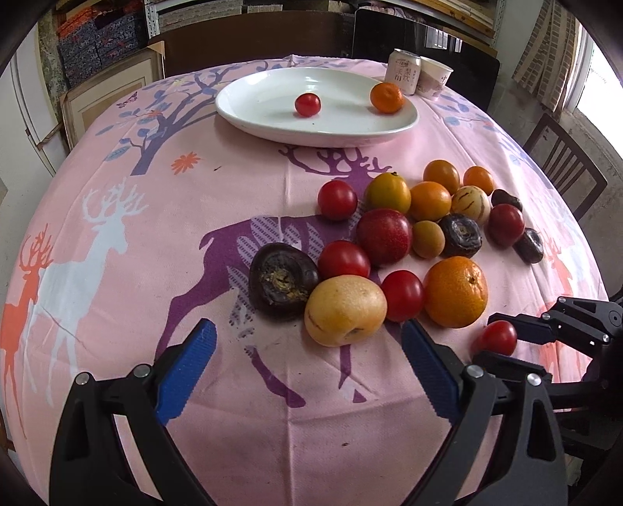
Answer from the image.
Prompt: For the can and the tangerine, which is farther from the camera?
(A) the can
(B) the tangerine
Response: (A)

Prompt: Hey, how wide's the yellow fruit at x=345, y=310?
(A) 0.085 meters
(B) 0.042 meters
(C) 0.172 meters
Response: (B)

Prompt: Does the white plate or the cherry tomato sit farther from the camera?
(A) the white plate
(B) the cherry tomato
Response: (B)

Prompt: In terms of depth, which comes first from the camera: the paper cup or the dark purple fruit at x=282, y=280?
(A) the dark purple fruit
(B) the paper cup
Response: (A)

Prompt: Give me the depth of the yellow fruit at x=345, y=310.
(A) 0.106 meters
(B) 0.075 meters
Response: (A)

